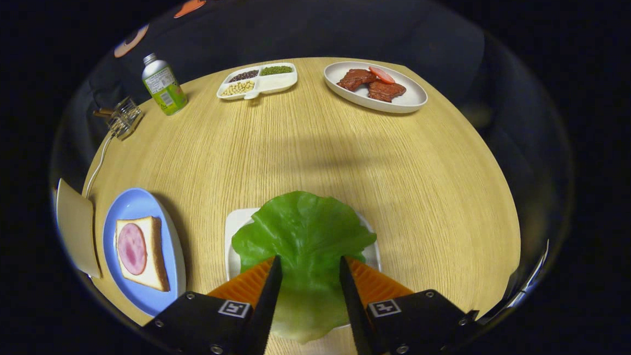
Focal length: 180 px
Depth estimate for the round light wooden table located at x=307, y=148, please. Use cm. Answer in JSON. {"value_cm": 21.8}
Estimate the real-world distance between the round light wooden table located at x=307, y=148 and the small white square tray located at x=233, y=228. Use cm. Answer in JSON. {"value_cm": 13.4}
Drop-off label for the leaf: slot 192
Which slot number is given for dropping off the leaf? Slot 192
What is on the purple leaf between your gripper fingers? The leaf is green, not purple.
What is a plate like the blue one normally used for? It is used for holding and serving food.
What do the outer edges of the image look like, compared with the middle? Dark and heavily vignetted
